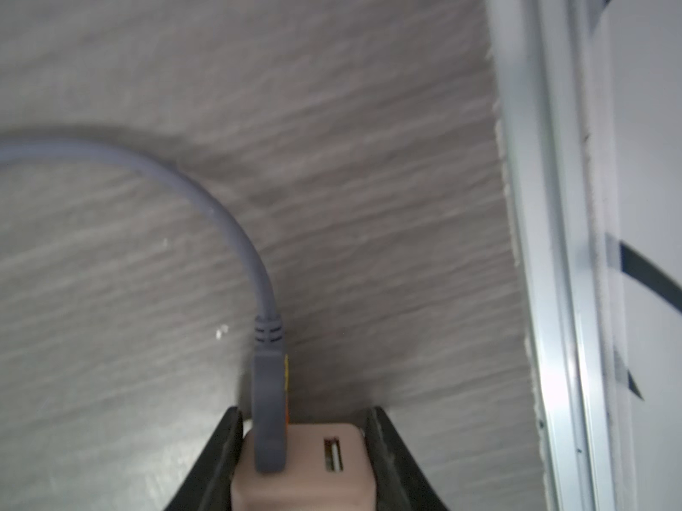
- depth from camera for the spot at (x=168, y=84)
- 3.0 inches
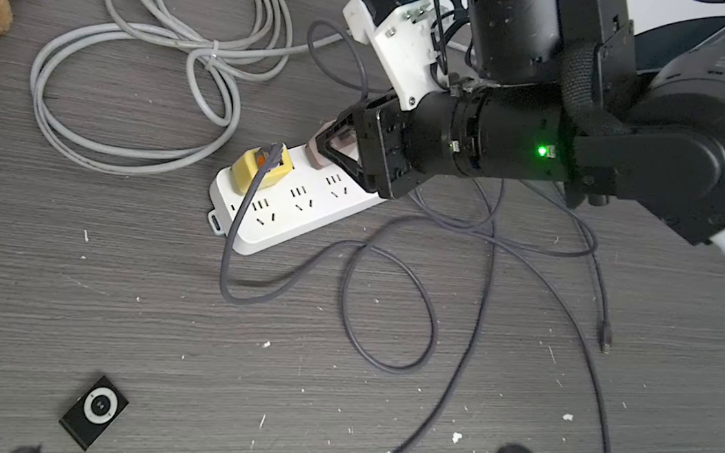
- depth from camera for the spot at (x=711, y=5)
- 32.6 inches
